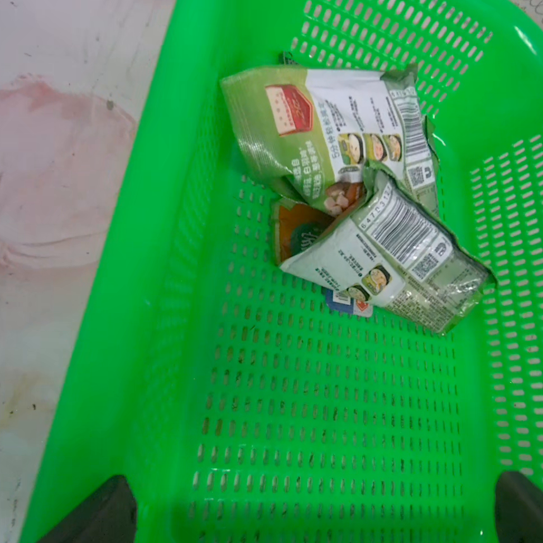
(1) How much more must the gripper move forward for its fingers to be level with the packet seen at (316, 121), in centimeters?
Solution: 15.3
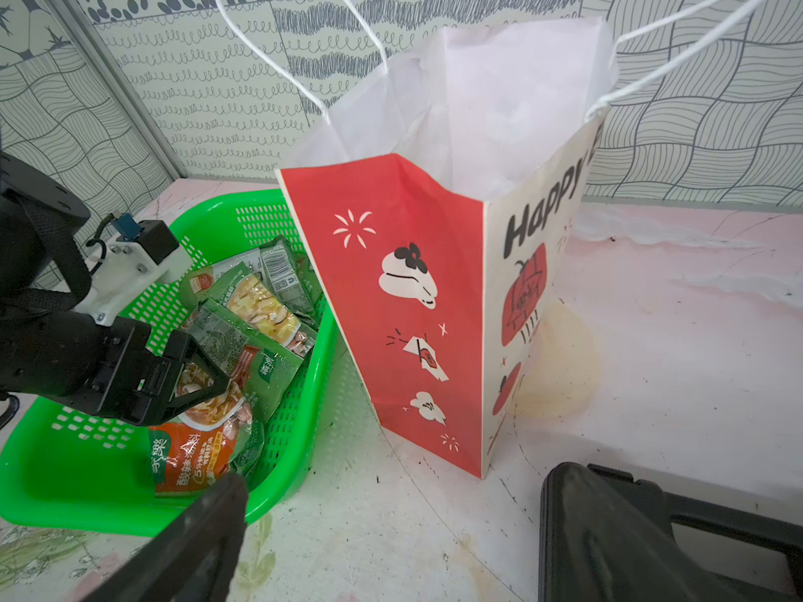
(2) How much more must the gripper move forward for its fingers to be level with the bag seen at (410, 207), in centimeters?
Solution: 9.3
